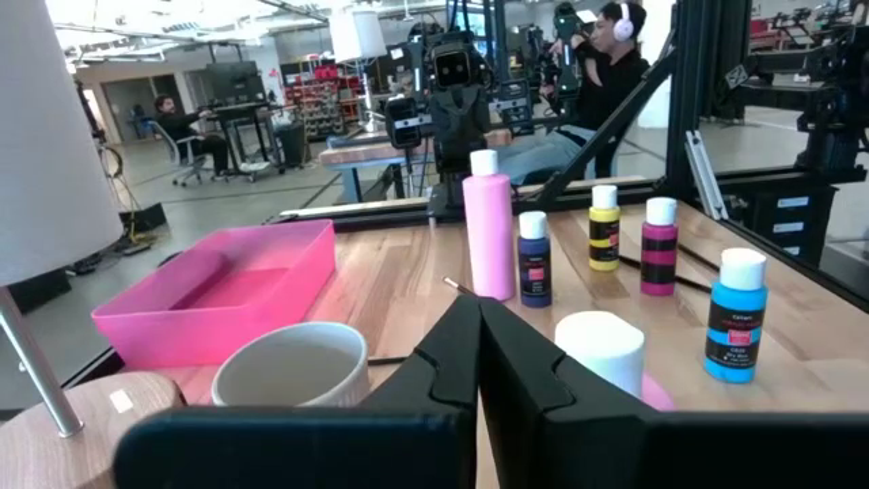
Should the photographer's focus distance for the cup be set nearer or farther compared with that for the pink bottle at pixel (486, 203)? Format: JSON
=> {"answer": "nearer"}
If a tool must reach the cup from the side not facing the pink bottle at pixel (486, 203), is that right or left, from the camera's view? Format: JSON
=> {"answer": "left"}
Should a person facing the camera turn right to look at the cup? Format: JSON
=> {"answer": "yes"}
